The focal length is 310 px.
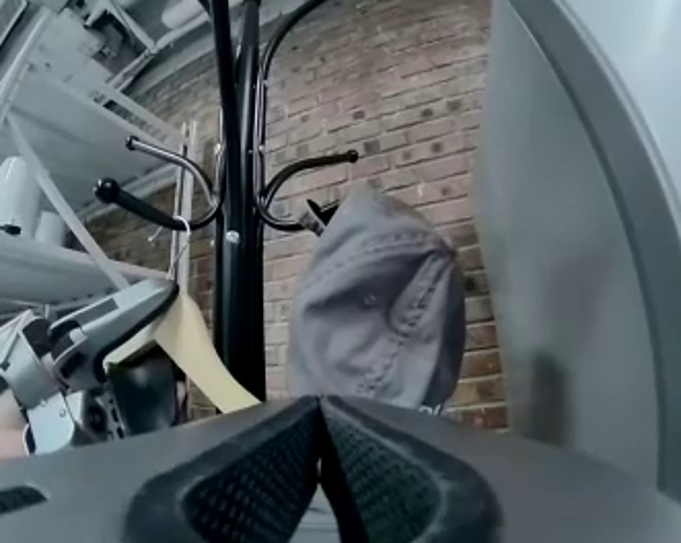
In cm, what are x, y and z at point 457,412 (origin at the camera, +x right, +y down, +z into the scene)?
(26.4, 31.8, 65.5)

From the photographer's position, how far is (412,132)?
79.7cm

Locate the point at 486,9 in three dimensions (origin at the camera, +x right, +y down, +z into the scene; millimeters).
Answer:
(497, -847, 774)

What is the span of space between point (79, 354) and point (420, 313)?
220 mm

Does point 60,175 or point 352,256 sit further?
point 60,175

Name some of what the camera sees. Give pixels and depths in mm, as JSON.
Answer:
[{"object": "grey cloth", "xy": [375, 305], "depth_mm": 208}]

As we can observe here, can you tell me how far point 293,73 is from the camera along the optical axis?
98.9 cm

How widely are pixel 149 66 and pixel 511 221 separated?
192.5cm

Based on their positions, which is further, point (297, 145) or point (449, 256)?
point (297, 145)

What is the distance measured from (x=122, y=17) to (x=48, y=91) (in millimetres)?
726

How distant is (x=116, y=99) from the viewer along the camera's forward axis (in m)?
0.702

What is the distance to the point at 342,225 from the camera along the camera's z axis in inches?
8.83

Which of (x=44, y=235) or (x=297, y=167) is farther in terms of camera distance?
(x=44, y=235)

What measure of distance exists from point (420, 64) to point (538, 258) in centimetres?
81.9

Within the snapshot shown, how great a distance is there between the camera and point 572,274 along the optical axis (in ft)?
0.685

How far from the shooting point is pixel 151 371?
18.4cm

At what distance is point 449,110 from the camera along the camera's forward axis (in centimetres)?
77.0

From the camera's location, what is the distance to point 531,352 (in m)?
0.357
